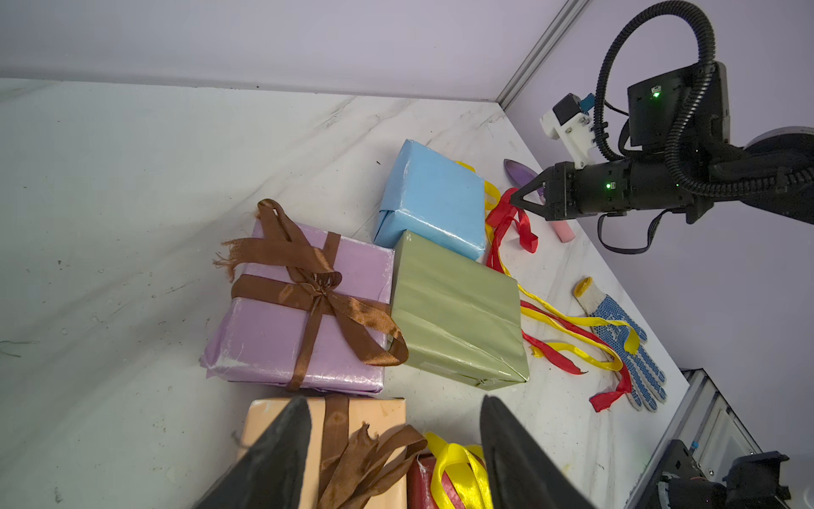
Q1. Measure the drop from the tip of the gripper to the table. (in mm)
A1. I'd estimate 229 mm.

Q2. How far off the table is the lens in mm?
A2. The camera is at 328 mm.

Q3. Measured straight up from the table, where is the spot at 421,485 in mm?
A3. It's 75 mm up.

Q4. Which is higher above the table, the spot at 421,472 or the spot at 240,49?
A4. The spot at 421,472 is higher.

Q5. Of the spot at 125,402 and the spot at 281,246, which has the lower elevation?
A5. The spot at 125,402 is lower.

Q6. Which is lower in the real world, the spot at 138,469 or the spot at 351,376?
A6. The spot at 138,469 is lower.

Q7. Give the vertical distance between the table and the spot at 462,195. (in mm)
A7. It's 78 mm up.

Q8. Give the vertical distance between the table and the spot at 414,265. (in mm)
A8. It's 62 mm up.

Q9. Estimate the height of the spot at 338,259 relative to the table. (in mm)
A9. It's 77 mm up.

